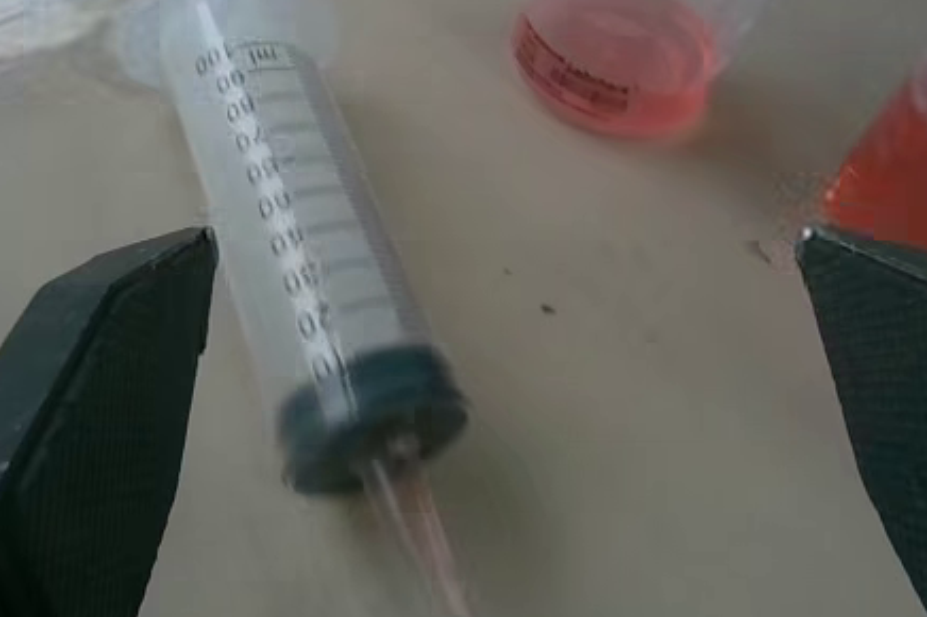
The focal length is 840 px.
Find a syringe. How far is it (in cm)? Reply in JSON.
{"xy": [354, 375], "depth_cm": 13.6}
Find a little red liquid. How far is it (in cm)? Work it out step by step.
Location: (636, 79)
Edges: (517, 21), (706, 85)
Size in pixels = √((706 − 517)² + (85 − 21)²) = 200 px
Physical size ≈ 5.6 cm
Distance = focal length × physical size / size in pixels = 840 × 5.6 / 200 = 23.5 cm
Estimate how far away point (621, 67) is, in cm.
22.3
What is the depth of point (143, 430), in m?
0.075
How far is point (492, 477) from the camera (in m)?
0.148
